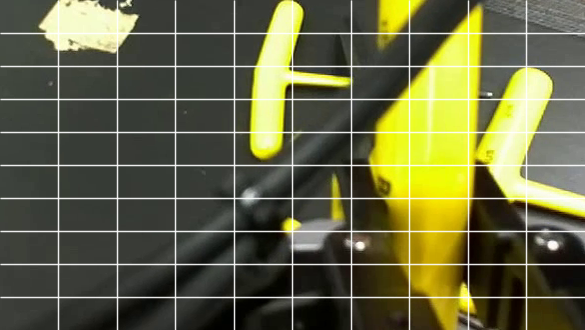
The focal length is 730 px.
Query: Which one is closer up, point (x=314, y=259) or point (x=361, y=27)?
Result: point (x=314, y=259)
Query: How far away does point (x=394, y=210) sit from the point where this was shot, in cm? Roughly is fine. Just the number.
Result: 15
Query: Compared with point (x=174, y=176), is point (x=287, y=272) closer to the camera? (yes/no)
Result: Yes.
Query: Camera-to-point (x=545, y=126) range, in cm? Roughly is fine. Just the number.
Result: 31
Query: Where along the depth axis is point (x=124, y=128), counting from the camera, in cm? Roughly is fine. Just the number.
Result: 34
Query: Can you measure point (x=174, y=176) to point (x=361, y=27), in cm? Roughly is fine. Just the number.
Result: 11
